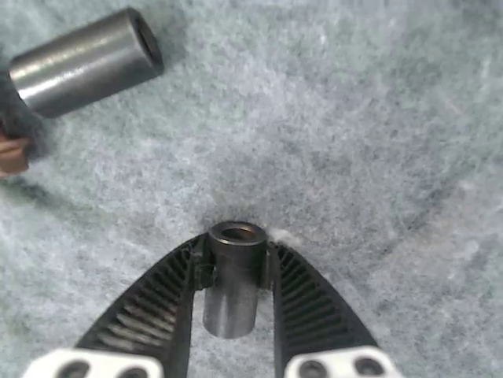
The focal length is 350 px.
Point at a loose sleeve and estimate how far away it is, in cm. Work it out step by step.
Location: (82, 63)
Edge pixels: (19, 95), (154, 36)
Span in the image = √((154 - 19)² + (95 - 36)²) = 147 px
Physical span ≈ 3.9 cm
Depth = focal length · physical span / span in the image = 350 · 3.9 / 147 = 9.3 cm
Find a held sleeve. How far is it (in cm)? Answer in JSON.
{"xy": [233, 291], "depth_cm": 11.2}
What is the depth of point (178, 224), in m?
0.123
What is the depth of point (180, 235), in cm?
12.4
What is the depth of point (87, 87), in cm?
9.4
